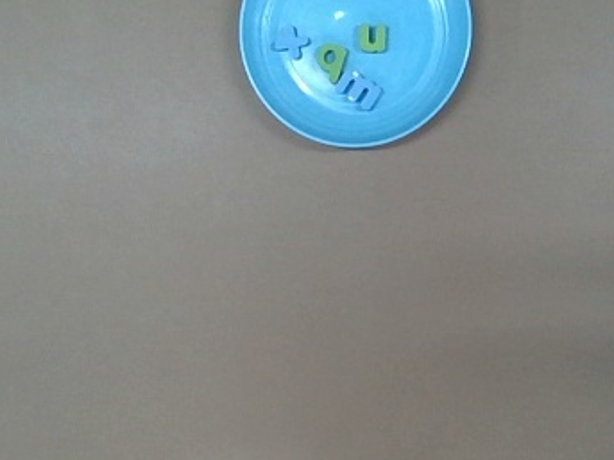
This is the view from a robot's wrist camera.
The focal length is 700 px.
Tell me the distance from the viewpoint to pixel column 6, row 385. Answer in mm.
Its depth is about 681mm.
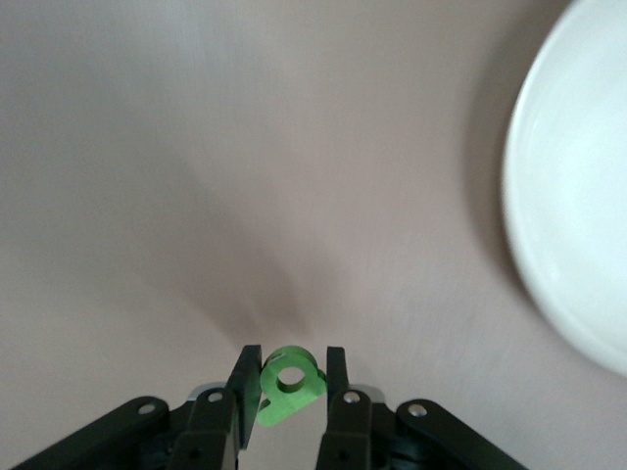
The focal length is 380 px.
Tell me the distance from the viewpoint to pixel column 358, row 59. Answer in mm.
Its depth is about 183mm.
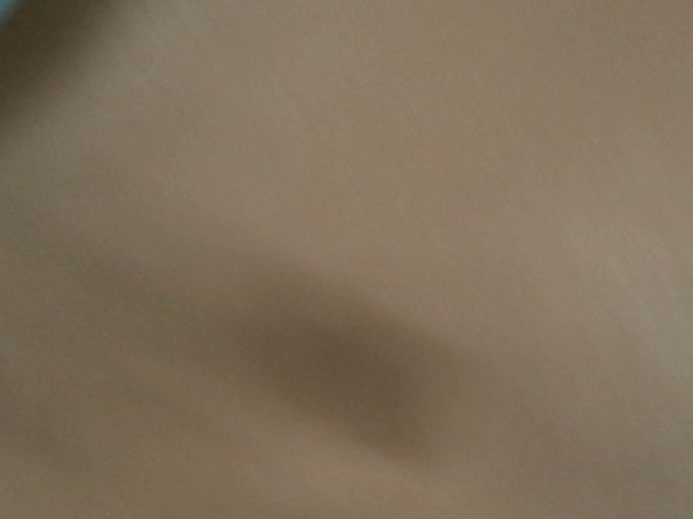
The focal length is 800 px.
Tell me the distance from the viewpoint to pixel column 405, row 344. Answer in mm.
Its depth is about 204mm.
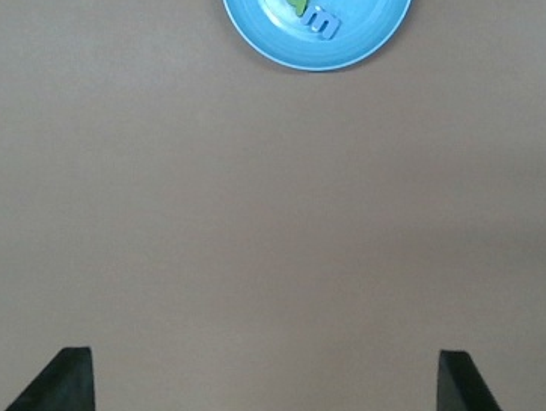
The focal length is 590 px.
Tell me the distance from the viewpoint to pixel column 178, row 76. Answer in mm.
Its depth is about 633mm.
